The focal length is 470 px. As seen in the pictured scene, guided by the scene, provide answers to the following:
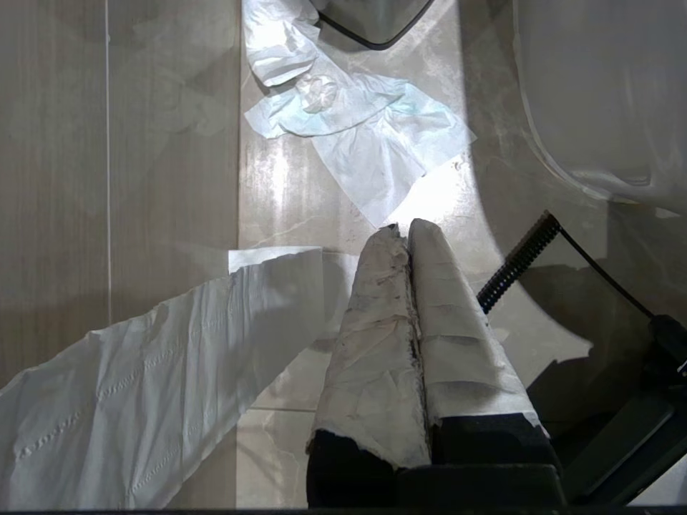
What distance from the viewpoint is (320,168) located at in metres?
0.593

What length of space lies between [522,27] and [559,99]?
112 mm

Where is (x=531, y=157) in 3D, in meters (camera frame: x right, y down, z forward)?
(0.235, -0.125, 0.575)

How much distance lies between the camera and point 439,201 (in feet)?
1.924

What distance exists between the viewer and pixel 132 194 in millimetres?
347

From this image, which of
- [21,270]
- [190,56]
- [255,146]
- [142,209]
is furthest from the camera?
[255,146]

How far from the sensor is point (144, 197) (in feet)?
1.194

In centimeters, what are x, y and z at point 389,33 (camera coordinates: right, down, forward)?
(5.6, -26.7, 55.7)

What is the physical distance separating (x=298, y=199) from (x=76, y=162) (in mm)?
335

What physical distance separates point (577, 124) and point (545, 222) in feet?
0.427

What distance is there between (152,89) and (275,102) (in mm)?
231

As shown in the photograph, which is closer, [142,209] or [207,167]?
[142,209]

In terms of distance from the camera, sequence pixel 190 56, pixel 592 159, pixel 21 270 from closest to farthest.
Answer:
pixel 21 270 → pixel 190 56 → pixel 592 159

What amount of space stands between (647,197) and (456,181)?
21.0cm

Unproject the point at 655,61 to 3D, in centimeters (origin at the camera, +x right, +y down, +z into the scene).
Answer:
(22.0, -13.8, 32.0)

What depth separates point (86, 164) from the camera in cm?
28.9

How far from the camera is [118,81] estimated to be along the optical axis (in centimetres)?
31.6

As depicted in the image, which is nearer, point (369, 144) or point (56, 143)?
point (56, 143)

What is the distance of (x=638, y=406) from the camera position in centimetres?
39.4

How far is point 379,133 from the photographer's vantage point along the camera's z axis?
57.9 cm

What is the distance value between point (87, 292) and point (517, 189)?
48.3 cm

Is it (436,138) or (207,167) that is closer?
(207,167)

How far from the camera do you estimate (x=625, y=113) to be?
40.0cm
